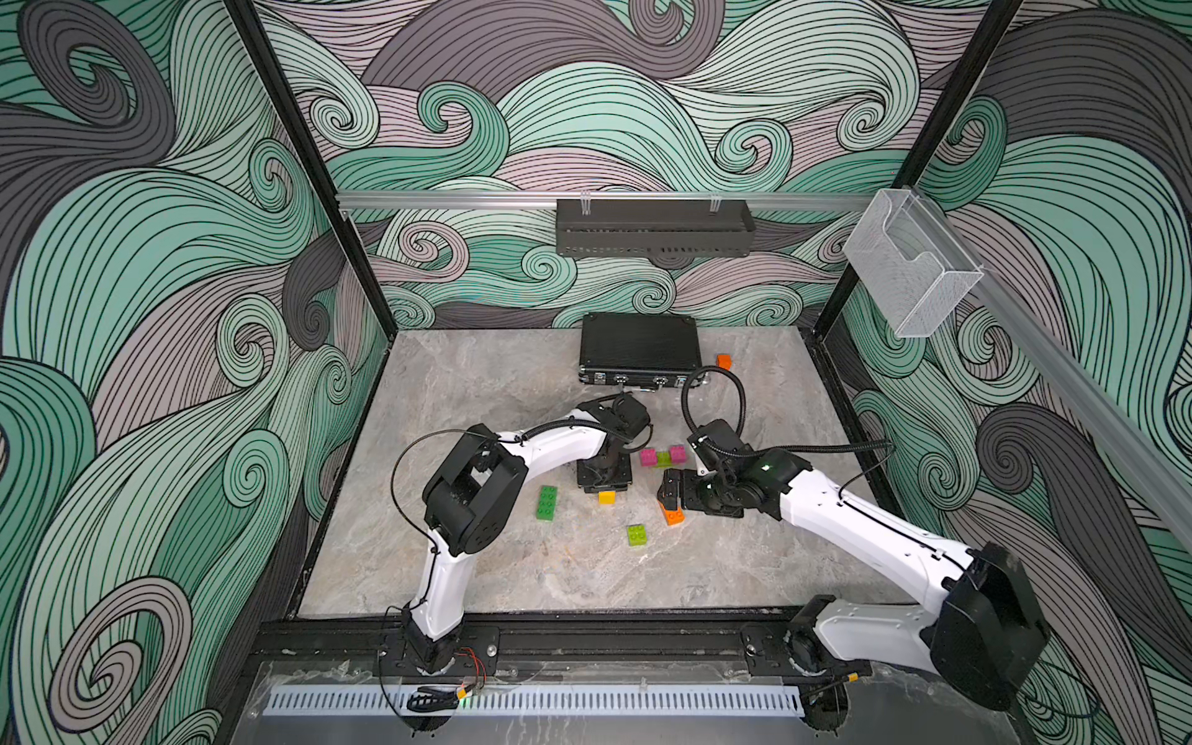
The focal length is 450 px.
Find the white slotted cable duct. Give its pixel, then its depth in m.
(650, 699), 0.711 m
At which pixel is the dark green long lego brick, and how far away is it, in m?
(548, 499), 0.911 m
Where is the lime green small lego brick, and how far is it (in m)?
(636, 534), 0.863 m
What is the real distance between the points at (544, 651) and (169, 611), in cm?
53.7
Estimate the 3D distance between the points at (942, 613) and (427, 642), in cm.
60.7
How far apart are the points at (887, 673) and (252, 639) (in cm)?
104.5
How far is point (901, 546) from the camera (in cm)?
46.1
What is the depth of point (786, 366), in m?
1.17
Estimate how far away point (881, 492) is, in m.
0.96
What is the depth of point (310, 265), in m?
0.92
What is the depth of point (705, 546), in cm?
86.9
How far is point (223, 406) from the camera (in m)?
0.70
